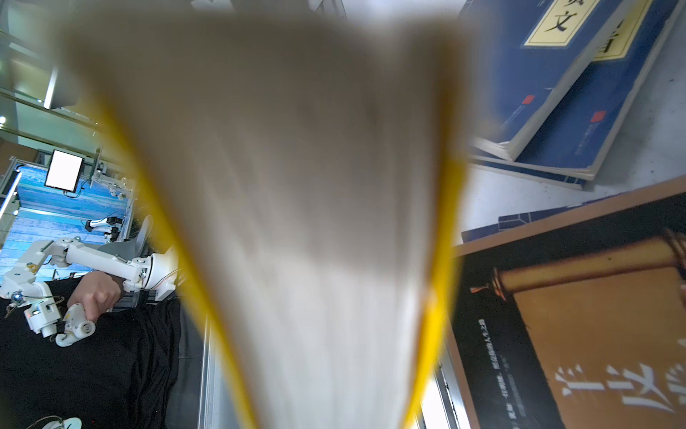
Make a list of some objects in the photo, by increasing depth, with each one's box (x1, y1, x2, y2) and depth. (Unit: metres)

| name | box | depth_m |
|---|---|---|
| blue book | [472, 161, 586, 190] | 0.180 |
| blue book | [459, 0, 635, 161] | 0.186 |

